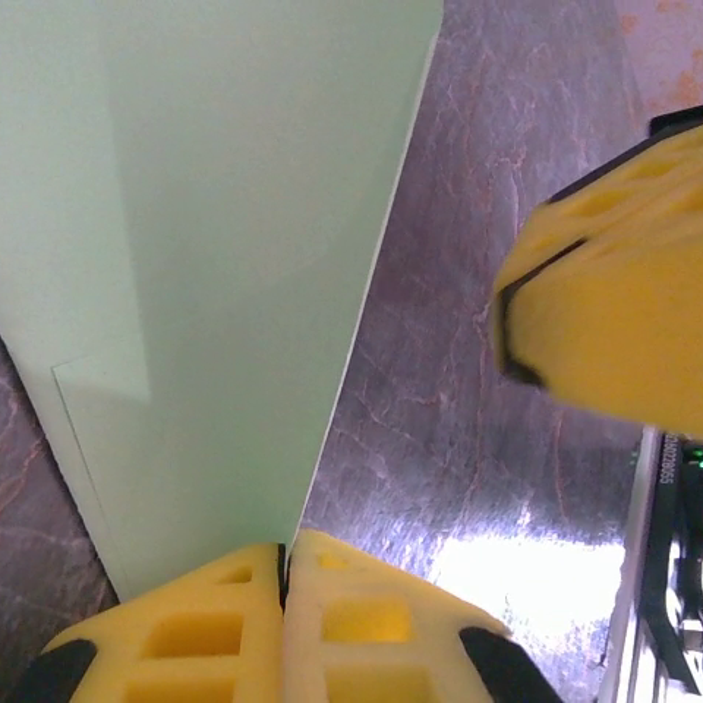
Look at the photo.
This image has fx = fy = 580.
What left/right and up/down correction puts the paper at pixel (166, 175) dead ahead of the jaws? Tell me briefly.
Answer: Roughly 0.022 m left and 0.057 m up.
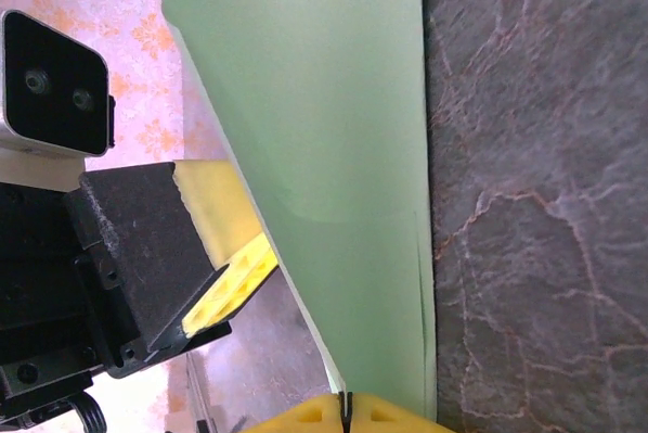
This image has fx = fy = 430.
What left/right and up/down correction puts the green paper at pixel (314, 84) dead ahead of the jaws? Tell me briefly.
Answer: Roughly 0.009 m left and 0.066 m up.
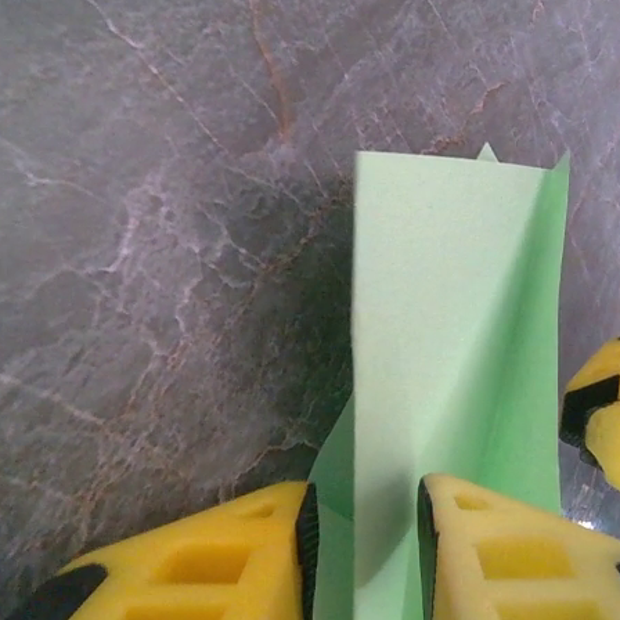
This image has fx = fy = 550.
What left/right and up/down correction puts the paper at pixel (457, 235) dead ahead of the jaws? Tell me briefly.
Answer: Roughly 0.019 m right and 0.033 m up.
